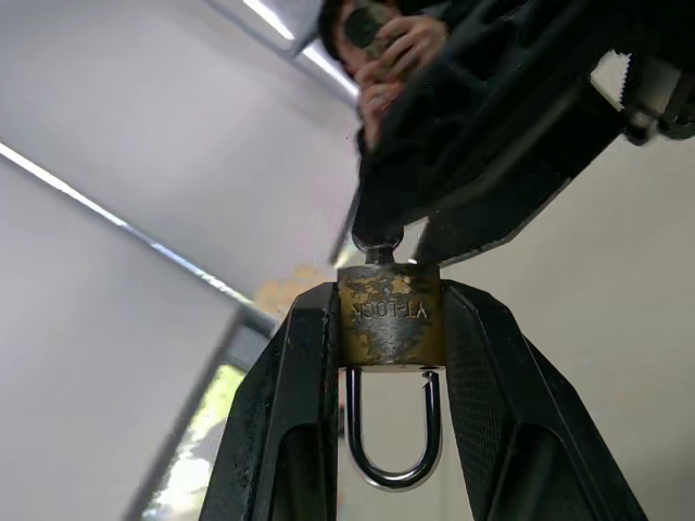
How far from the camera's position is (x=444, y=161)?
8.4 centimetres

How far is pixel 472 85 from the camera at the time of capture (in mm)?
72

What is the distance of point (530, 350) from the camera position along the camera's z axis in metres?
0.069

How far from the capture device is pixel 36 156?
2.854 ft

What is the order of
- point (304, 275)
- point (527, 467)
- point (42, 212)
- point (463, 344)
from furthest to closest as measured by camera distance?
1. point (42, 212)
2. point (304, 275)
3. point (463, 344)
4. point (527, 467)

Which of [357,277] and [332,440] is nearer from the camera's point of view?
[332,440]

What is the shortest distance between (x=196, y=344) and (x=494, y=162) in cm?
84.9

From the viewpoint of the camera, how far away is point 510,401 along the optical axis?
2.40 inches

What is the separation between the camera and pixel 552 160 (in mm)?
97

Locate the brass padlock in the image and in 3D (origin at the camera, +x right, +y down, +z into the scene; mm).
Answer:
(388,315), at (9, 11, 95)

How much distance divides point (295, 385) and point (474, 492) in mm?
38

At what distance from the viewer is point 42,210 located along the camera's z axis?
2.724 feet

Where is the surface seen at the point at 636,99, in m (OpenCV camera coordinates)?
(0.061, -0.035, 0.089)

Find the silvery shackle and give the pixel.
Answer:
(392, 435)

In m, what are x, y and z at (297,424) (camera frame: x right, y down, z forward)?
(-0.007, 0.023, 0.060)

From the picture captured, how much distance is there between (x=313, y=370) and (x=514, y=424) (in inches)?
1.18

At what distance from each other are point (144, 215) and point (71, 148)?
21.2cm

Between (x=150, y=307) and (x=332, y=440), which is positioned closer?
(x=332, y=440)

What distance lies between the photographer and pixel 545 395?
62 mm

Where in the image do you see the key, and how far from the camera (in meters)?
(381, 251), 0.111 meters
